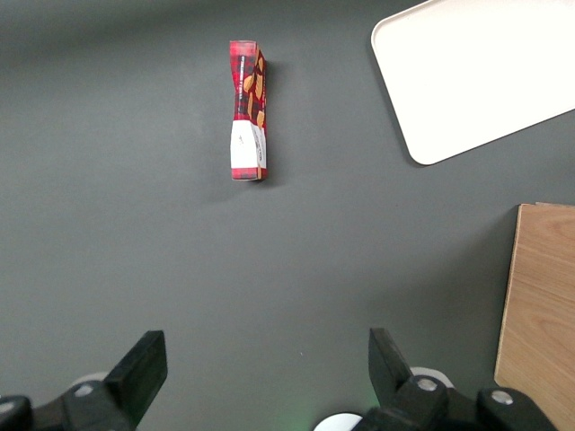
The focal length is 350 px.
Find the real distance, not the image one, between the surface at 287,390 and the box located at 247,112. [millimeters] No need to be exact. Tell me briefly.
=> Somewhere around 536 millimeters.
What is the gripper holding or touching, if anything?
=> Nothing
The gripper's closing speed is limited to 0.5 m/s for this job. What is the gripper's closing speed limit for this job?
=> 0.5 m/s
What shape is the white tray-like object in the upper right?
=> It is a rectangle with rounded corners.
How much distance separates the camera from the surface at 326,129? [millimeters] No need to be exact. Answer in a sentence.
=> The surface at 326,129 sits about 632 millimeters away.
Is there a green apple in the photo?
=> No, there is no green apple in the photo.
